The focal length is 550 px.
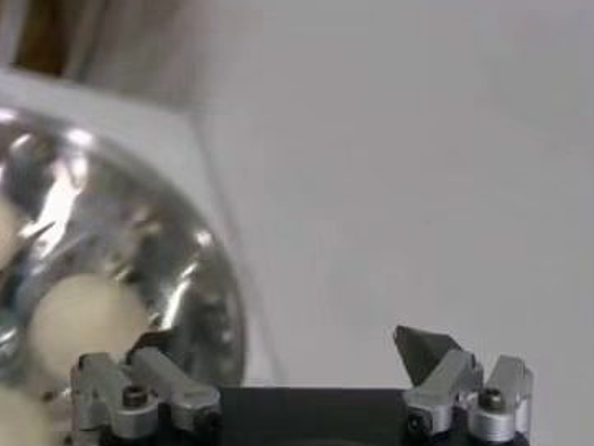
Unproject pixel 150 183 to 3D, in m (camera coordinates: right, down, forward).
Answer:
(-0.120, -0.032, 0.441)

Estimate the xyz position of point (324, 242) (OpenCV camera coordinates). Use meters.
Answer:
(0.031, 0.022, 0.630)

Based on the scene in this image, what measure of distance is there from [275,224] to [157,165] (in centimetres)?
17.2

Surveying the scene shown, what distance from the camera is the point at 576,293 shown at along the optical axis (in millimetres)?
380

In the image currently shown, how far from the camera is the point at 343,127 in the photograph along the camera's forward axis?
24.54 inches

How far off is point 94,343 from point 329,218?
33.8cm

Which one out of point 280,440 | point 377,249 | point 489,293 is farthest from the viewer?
point 377,249

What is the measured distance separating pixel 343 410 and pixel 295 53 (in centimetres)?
63.6

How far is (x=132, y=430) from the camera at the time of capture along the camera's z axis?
0.138m

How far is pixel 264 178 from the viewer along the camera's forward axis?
75.7 cm

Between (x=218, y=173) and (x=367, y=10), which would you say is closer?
(x=367, y=10)

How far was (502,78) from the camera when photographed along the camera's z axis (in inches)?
17.64

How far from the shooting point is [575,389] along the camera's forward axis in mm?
373

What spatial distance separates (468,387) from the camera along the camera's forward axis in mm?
173

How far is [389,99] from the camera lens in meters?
0.563

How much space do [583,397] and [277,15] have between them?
2.038 feet

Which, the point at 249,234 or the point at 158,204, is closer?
the point at 158,204

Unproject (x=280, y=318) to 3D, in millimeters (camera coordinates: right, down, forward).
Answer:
(-20, 110, 631)

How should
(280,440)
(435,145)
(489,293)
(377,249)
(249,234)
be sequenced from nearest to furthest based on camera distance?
(280,440) < (489,293) < (435,145) < (377,249) < (249,234)

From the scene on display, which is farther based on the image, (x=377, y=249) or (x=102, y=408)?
(x=377, y=249)

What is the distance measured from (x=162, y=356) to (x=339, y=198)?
460 mm

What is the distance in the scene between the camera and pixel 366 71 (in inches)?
23.56

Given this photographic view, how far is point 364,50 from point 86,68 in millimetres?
962
